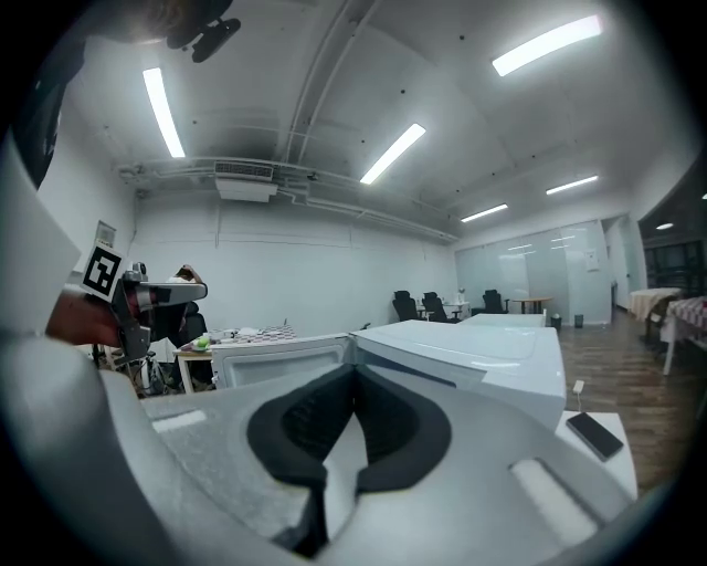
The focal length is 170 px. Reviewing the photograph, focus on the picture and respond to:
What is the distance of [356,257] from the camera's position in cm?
377.4

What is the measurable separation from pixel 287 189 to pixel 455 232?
558.3cm

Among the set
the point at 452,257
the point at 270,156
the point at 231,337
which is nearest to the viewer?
the point at 231,337

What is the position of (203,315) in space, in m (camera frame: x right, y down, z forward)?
(-2.614, 0.578, 2.301)

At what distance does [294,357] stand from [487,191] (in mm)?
5899

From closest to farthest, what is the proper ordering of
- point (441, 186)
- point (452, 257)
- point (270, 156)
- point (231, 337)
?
point (231, 337)
point (270, 156)
point (441, 186)
point (452, 257)

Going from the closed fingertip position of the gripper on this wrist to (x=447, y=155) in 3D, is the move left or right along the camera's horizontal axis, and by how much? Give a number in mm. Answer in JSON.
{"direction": "right", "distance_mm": 1945}

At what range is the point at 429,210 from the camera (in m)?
4.806

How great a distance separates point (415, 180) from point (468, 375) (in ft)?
15.024

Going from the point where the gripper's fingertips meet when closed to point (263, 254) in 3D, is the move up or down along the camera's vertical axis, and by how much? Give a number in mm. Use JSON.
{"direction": "up", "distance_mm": 565}

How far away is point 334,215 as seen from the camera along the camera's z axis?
11.777 ft

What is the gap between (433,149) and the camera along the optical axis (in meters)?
2.592

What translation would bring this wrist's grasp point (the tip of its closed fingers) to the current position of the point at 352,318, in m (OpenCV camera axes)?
(-0.017, 0.751, 3.511)

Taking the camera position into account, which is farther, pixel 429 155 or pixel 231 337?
pixel 429 155

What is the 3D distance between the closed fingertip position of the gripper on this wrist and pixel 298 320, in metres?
3.233

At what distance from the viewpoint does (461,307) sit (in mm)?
3453

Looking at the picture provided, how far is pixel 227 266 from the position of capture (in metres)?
2.542

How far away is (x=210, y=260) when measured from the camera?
7.901 ft

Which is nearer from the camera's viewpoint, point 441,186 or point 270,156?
point 270,156

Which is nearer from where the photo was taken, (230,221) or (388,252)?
(230,221)

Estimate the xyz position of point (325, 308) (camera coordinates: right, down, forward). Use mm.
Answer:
(-584, 541, 3342)

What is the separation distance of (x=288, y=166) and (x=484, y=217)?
561.2 cm

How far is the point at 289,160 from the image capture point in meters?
2.594

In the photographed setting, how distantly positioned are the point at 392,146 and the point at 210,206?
3.252m

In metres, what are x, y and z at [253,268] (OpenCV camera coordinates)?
(-1.824, -0.260, 2.762)

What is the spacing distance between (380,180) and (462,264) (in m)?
3.939

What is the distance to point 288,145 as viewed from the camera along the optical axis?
1.989 m
